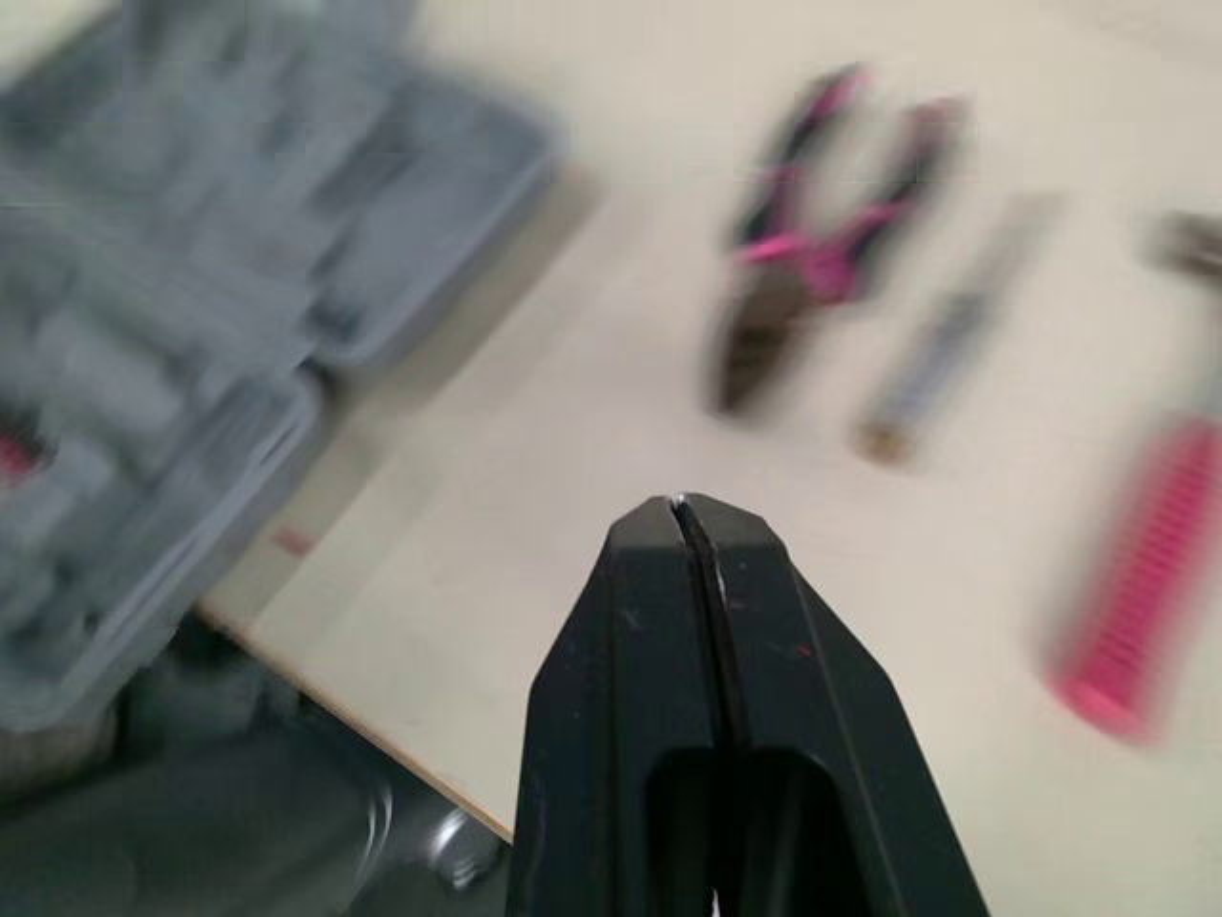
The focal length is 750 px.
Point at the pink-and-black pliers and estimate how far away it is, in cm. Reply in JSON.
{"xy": [804, 272], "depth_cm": 24.9}
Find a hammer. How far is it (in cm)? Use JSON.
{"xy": [1156, 562], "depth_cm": 20.7}
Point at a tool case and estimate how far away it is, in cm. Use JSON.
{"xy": [252, 199], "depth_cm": 27.7}
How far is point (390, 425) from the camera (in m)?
0.243
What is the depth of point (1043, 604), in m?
0.214
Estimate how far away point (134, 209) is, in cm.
27.8
